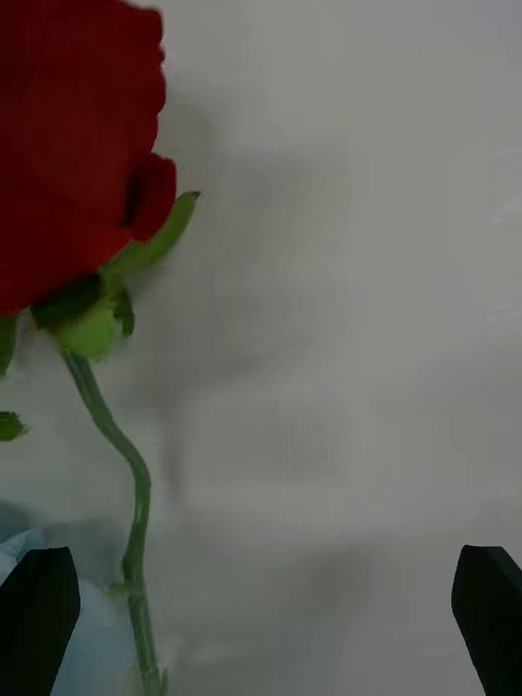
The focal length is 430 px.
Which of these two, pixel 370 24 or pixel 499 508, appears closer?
pixel 370 24

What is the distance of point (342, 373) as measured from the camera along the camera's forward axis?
0.131 meters

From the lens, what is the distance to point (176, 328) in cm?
13.0

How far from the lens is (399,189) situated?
0.123 m

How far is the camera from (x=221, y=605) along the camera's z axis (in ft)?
0.471

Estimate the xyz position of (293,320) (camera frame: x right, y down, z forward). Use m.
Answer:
(0.011, -0.009, 0.129)

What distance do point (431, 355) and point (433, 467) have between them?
1.43 inches

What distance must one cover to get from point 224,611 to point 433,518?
7.7cm

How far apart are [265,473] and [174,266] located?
0.231 ft

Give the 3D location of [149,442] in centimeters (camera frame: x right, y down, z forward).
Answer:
(-3.4, 2.9, 13.5)

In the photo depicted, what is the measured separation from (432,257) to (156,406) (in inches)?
3.73

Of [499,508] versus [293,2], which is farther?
[499,508]

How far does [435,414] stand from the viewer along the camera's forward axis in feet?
0.436

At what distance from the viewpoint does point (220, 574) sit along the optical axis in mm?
142

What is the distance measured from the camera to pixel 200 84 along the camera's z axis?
119 mm

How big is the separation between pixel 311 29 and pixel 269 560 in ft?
0.527

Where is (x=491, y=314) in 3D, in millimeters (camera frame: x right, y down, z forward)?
(71, -10, 128)

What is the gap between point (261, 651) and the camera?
0.146 metres

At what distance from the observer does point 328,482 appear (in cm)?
13.6

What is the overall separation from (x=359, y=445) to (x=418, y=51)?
115 mm
